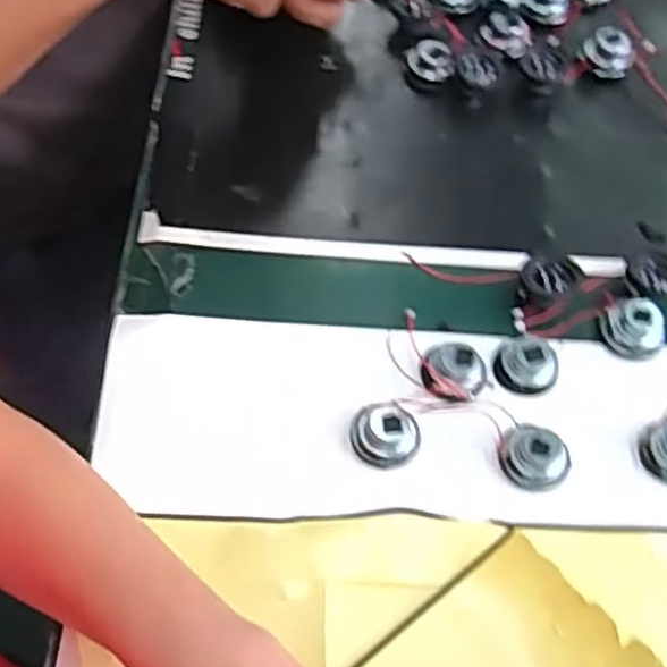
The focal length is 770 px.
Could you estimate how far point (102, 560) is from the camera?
0.299 meters

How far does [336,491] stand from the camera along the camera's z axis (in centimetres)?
40.3

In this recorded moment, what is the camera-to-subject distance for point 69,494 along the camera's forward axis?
322 millimetres

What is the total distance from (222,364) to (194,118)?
0.190 meters

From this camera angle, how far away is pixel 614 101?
58.7 cm

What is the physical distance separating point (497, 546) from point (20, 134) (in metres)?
0.432

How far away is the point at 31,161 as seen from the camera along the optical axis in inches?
22.54

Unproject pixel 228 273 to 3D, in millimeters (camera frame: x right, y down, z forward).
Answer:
(-64, -35, 472)

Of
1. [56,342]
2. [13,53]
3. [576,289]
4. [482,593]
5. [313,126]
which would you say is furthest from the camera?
[56,342]

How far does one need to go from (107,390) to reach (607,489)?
280 mm

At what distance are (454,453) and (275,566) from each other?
116 millimetres

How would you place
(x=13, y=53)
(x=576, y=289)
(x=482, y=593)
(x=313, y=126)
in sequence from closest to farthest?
(x=482, y=593)
(x=13, y=53)
(x=576, y=289)
(x=313, y=126)

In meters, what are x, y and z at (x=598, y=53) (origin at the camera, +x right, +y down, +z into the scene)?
(0.186, -0.195, 0.587)

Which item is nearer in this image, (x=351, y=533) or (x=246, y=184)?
(x=351, y=533)

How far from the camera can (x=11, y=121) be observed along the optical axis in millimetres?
553

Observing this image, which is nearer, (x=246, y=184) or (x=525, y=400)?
(x=525, y=400)

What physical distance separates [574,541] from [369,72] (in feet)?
1.176

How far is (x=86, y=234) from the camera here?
0.616m

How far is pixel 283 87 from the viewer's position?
1.831 feet

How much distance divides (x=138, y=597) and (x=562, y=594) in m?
0.204

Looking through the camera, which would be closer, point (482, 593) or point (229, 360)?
point (482, 593)

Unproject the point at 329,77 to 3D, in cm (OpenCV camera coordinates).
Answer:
(-0.4, -17.8, 57.0)

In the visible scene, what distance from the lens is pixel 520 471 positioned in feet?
1.353
